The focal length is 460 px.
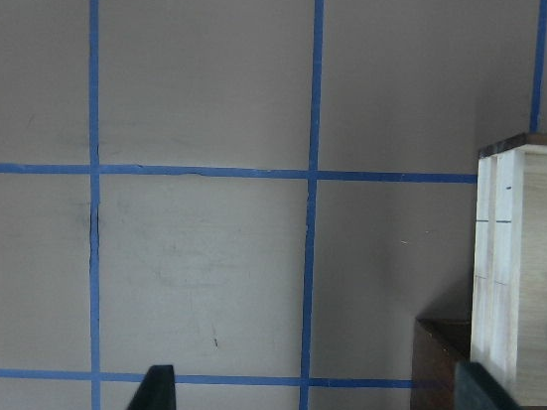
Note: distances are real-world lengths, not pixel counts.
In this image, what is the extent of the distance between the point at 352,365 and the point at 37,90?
1.544 ft

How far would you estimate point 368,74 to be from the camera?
501 mm

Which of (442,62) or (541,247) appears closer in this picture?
(541,247)

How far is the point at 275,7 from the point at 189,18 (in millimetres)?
94

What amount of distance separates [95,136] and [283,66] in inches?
8.71

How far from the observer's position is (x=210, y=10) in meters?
0.499

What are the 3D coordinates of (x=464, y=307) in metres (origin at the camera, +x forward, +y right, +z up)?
(0.522, 0.218, -0.117)

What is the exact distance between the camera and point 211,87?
505 millimetres

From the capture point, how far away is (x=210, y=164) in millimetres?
512

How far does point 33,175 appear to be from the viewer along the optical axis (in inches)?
20.29

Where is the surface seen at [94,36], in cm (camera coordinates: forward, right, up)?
(50.2, -19.4, 18.4)

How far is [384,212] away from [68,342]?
0.391 m

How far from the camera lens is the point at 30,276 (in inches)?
20.66

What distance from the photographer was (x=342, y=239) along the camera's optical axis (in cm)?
51.7

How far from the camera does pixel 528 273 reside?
39.8 cm

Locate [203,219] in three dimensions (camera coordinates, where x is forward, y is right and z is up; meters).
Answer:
(0.517, -0.079, -0.017)

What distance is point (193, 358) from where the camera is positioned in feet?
1.742

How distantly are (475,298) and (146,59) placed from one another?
0.411m

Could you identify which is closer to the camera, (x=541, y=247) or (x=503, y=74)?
(x=541, y=247)

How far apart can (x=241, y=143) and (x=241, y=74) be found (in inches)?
2.93

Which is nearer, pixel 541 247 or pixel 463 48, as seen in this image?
pixel 541 247
